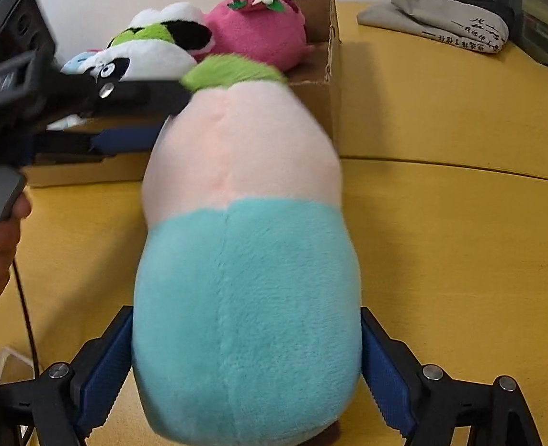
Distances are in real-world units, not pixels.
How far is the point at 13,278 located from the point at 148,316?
283 millimetres

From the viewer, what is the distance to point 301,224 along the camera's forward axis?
0.100m

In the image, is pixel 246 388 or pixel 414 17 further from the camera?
pixel 414 17

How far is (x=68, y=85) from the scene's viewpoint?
8.3 centimetres

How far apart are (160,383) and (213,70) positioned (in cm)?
13.6

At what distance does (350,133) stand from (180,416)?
0.254 metres

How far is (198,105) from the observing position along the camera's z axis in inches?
4.64

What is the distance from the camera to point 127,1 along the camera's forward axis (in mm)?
726

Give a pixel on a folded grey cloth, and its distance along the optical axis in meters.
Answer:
(449,24), 0.381 meters

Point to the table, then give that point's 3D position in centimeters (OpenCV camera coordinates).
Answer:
[487, 264], at (14.3, 2.6, 15.6)

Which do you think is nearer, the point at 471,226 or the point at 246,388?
the point at 246,388

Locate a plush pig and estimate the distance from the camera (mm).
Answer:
(243, 264), 89 mm

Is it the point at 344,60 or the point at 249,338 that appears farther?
the point at 344,60

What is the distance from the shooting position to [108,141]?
0.585 ft

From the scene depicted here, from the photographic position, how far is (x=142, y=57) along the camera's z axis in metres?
0.205

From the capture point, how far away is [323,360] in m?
0.083

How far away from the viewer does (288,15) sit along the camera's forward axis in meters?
0.264

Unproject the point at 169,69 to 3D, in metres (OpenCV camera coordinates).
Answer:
(-0.085, -0.131, 0.213)

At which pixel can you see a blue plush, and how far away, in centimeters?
(75, 62), 27.8 centimeters

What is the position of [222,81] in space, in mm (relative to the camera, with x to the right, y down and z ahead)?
(-23, -66, 125)

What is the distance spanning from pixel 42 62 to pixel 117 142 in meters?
0.115
